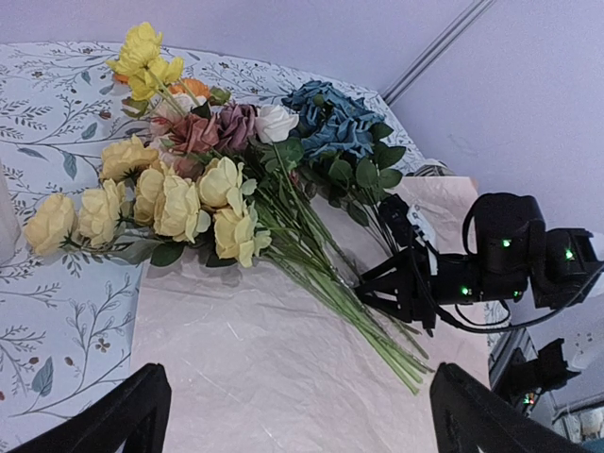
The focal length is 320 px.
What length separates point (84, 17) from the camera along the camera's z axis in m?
0.328

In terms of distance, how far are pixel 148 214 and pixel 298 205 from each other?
153 millimetres

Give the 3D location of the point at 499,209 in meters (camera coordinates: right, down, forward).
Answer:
(0.190, -0.012, 0.264)

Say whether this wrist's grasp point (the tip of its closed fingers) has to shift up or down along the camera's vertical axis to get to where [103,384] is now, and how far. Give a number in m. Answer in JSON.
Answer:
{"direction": "down", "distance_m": 0.077}

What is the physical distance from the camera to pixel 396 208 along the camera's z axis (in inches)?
12.62

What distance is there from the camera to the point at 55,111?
288 millimetres

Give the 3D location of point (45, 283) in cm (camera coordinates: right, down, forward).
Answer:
(-21.5, 5.2, 21.2)

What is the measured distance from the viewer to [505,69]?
621 millimetres

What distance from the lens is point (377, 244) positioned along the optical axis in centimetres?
46.7

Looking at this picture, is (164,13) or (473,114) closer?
(164,13)

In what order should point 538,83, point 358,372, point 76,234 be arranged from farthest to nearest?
point 538,83
point 358,372
point 76,234

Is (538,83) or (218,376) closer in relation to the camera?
(218,376)

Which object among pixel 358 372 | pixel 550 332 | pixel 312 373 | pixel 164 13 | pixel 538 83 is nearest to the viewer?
pixel 312 373

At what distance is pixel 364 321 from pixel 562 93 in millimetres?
689

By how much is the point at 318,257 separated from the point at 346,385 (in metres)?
0.148

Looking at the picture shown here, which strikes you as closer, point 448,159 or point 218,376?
point 218,376

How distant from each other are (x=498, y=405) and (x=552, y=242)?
0.268 m

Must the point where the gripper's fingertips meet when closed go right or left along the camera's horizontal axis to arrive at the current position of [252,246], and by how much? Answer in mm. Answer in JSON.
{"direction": "left", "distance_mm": 41}

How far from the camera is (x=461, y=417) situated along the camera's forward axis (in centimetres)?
7.2

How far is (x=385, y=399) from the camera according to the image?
13.18 inches

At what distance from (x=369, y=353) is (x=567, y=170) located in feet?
2.066

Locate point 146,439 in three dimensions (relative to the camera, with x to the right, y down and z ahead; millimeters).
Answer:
(-47, 66, 76)

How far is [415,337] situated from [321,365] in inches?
6.99

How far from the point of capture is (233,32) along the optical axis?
492 millimetres

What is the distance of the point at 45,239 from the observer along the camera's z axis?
0.205 m

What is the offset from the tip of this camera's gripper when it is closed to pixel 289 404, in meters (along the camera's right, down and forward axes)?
(-0.010, 0.121, 0.179)

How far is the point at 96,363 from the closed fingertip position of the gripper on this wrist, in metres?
0.208
